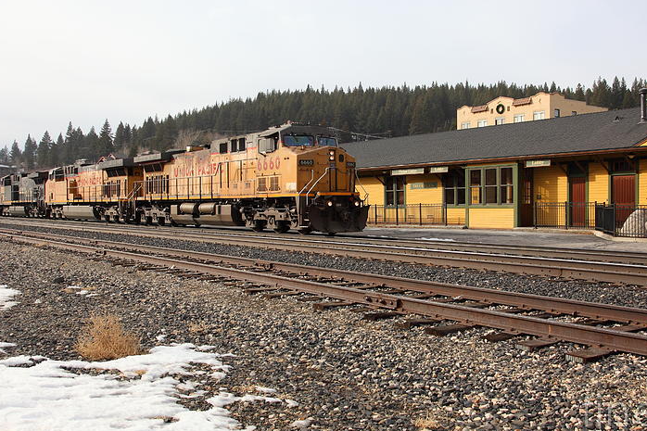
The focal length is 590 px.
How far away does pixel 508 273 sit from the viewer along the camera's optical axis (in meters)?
10.9

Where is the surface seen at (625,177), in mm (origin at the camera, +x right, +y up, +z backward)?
(11769, 1483, -22878)

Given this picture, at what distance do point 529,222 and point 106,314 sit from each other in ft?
71.7

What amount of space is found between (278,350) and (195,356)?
0.81 m

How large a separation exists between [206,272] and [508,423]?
26.3 feet

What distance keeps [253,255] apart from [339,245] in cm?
249

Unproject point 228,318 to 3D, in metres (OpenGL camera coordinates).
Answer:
(-1.19, -1.29, -7.46)

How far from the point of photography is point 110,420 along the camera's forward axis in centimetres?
392

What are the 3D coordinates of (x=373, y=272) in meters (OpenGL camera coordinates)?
(0.93, -1.08, -11.14)

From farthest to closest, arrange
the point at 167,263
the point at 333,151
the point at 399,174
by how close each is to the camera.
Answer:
1. the point at 399,174
2. the point at 333,151
3. the point at 167,263

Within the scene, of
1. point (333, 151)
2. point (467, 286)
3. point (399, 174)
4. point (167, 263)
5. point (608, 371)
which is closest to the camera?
point (608, 371)

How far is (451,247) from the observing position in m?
15.4

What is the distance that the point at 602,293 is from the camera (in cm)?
878

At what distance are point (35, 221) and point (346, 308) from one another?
3372 centimetres

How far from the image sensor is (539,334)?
19.8ft

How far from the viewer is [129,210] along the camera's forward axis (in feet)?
102

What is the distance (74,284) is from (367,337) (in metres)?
6.47

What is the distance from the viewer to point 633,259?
40.9 feet

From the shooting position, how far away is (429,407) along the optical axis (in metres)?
4.34

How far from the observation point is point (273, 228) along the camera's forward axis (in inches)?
866

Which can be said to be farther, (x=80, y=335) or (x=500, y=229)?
(x=500, y=229)

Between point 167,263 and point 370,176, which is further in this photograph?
point 370,176

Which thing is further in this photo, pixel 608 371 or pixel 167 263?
pixel 167 263
